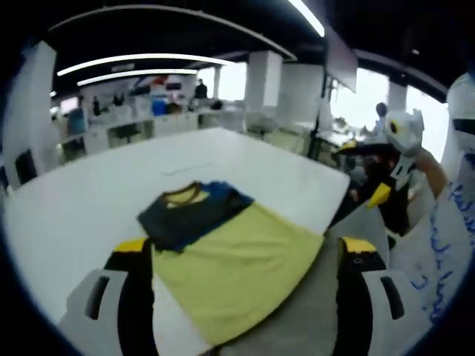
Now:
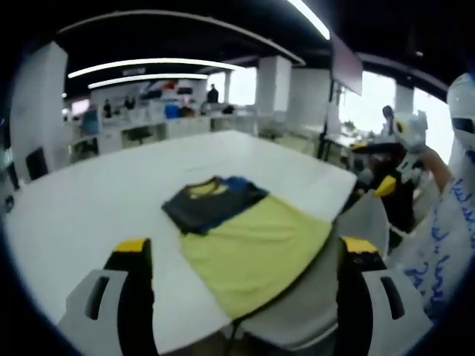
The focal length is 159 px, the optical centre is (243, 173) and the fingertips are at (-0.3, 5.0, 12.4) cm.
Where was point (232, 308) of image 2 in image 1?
[211, 335]
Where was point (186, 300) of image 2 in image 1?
[163, 324]
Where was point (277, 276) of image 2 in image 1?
[260, 300]
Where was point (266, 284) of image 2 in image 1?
[248, 309]
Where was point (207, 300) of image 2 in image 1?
[184, 325]
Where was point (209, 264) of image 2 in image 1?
[185, 286]
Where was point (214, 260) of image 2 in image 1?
[191, 282]
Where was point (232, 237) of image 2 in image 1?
[211, 255]
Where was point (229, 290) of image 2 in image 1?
[208, 316]
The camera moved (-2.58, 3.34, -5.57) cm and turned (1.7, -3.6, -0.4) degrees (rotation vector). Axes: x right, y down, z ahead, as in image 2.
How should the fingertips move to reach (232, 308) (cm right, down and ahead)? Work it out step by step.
Same point in image 1: (211, 335)
Lens distortion: too large to triangulate
Estimated depth ≈ 19.9 cm
Right of the camera ≈ -1.9 cm
Down from the camera ≈ 23.4 cm
Offset = (right, down, depth) − fingertips = (-1.9, 23.4, 19.9) − (-0.3, 5.0, 12.4) = (-1.6, 18.4, 7.5) cm
Would the fingertips close on that exact spot? no
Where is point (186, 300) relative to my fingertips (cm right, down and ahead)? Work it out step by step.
Same point in image 1: (163, 324)
Lens distortion: too large to triangulate
Estimated depth ≈ 20.6 cm
Right of the camera ≈ -10.3 cm
Down from the camera ≈ 23.1 cm
Offset = (right, down, depth) − fingertips = (-10.3, 23.1, 20.6) − (-0.3, 5.0, 12.4) = (-10.0, 18.1, 8.2) cm
Would the fingertips close on that exact spot? no
